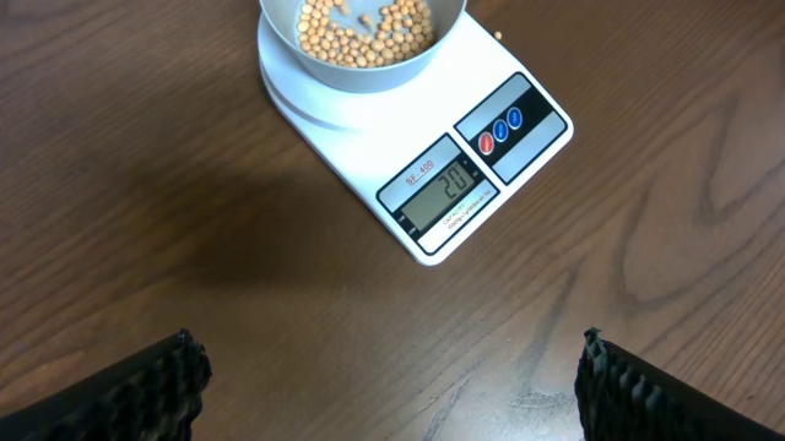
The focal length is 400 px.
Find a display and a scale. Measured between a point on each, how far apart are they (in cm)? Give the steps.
Display: at (448, 188), depth ≈ 26.8 cm
Scale: at (434, 145), depth ≈ 27.1 cm
Difference across the image ≈ 3.1 cm
Depth difference = 27.1 - 26.8 = 0.3 cm
Distance = sqrt(difference across the image^2 + depth difference^2) = sqrt(3.1^2 + 0.3^2) = 3.1 cm
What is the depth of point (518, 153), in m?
0.277
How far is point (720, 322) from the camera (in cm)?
27.3
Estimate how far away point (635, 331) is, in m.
0.270
